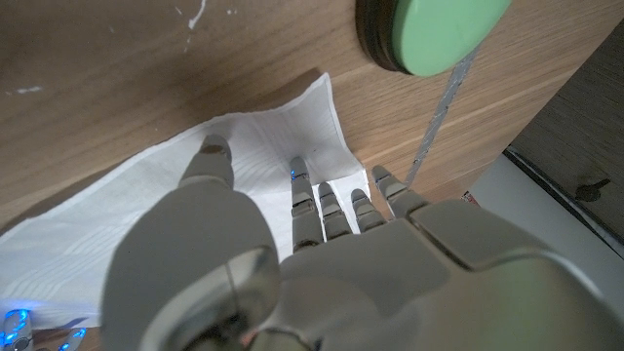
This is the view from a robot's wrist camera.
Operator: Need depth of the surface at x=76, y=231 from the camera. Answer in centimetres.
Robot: 15.9
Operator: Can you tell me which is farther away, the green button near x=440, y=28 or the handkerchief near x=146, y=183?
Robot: handkerchief
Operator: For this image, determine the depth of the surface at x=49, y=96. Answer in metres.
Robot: 0.101
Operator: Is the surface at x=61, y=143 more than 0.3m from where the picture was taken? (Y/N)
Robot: N
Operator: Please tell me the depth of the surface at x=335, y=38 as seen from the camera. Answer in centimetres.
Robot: 13.3
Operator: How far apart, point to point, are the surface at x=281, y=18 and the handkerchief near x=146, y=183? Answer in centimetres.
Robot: 13.2
